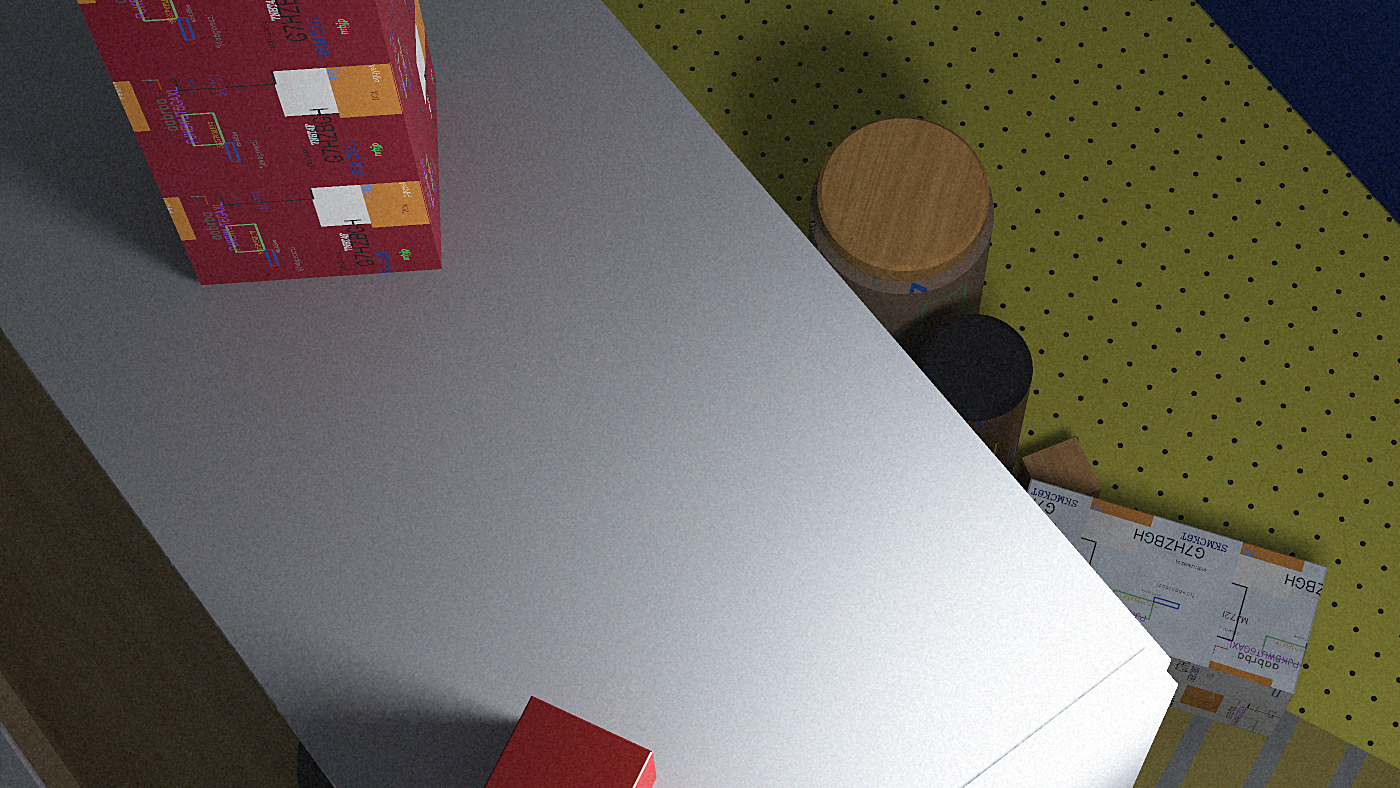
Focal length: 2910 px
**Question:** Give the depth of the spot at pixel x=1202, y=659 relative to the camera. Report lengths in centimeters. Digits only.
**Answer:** 132.5

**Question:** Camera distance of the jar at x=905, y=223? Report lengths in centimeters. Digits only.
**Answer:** 132.8

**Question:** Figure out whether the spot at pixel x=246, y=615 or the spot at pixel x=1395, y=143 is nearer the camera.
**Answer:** spot at pixel x=246, y=615

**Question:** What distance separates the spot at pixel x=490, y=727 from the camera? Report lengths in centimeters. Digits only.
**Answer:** 83.2

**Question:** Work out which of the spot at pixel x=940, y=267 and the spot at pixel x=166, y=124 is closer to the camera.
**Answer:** spot at pixel x=166, y=124

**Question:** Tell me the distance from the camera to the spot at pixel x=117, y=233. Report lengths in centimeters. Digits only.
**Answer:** 89.5

